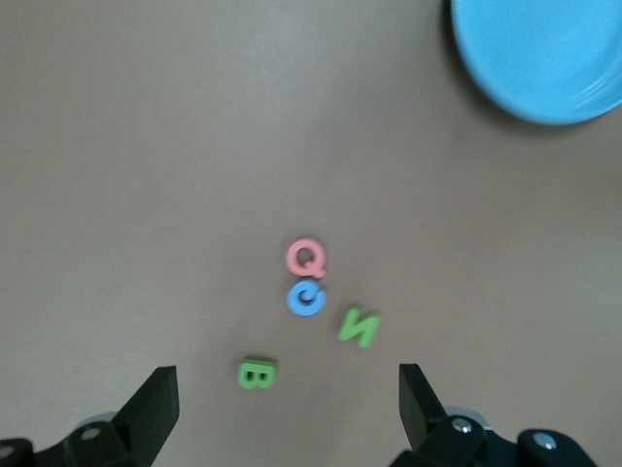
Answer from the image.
Give me the range from the camera to point 337,168. Give it in centimetres.
Answer: 32.8
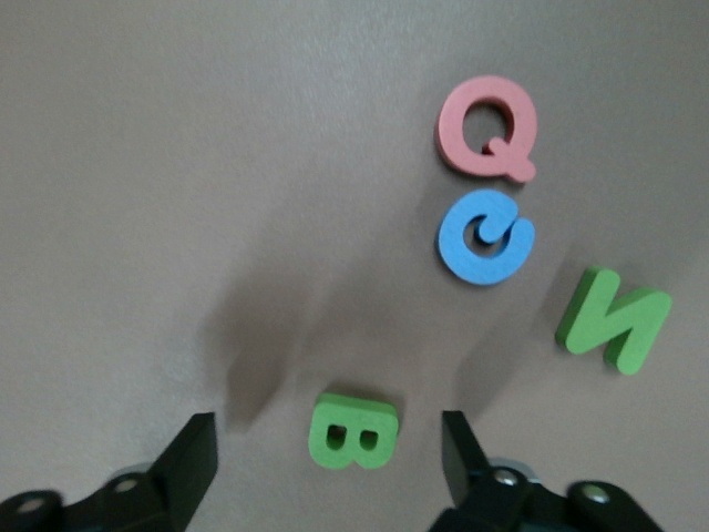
Give me the range from the camera to point 490,65. Give it in centimetres.
Answer: 14.6
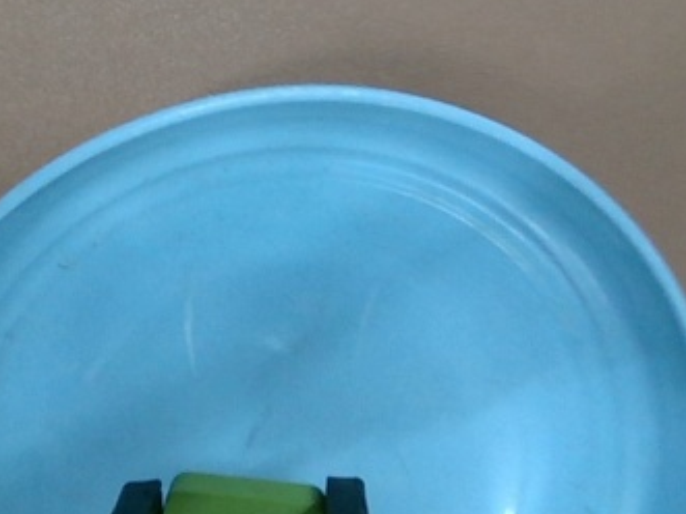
Give me the range from the camera to point 212,245. Give it in centimetres.
Answer: 18.1
